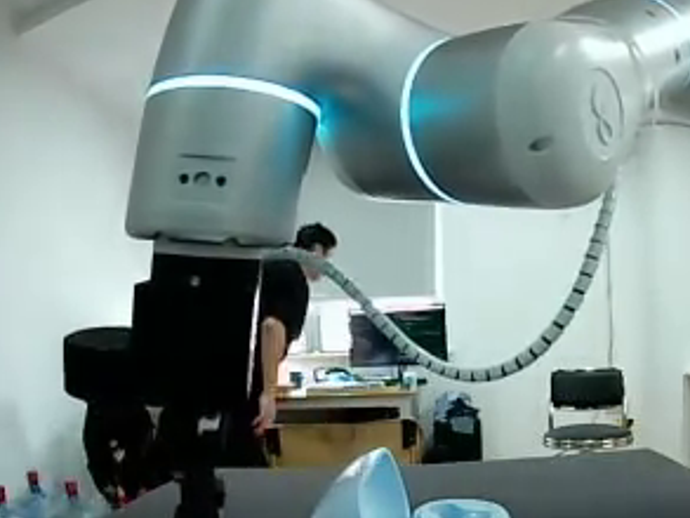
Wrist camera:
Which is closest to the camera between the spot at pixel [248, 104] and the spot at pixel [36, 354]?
spot at pixel [248, 104]
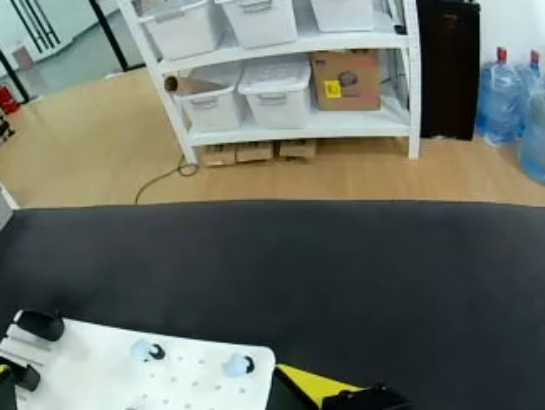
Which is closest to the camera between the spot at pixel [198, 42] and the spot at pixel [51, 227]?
spot at pixel [51, 227]
